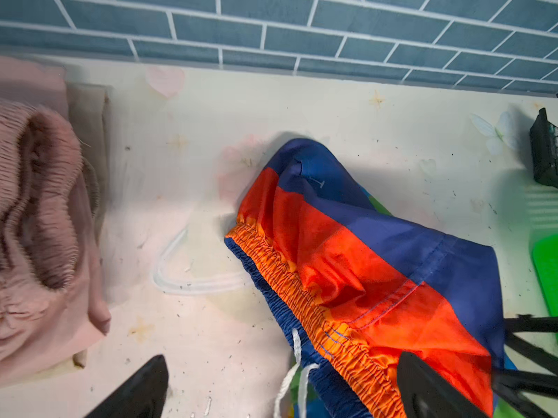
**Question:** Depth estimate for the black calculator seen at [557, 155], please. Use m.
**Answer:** 0.418 m

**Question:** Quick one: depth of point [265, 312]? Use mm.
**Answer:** 278 mm

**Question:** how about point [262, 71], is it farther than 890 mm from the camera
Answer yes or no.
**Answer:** No

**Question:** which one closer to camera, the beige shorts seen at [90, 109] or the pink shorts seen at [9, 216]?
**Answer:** The pink shorts

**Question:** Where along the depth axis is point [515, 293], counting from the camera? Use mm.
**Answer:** 362 mm

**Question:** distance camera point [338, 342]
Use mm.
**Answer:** 179 mm

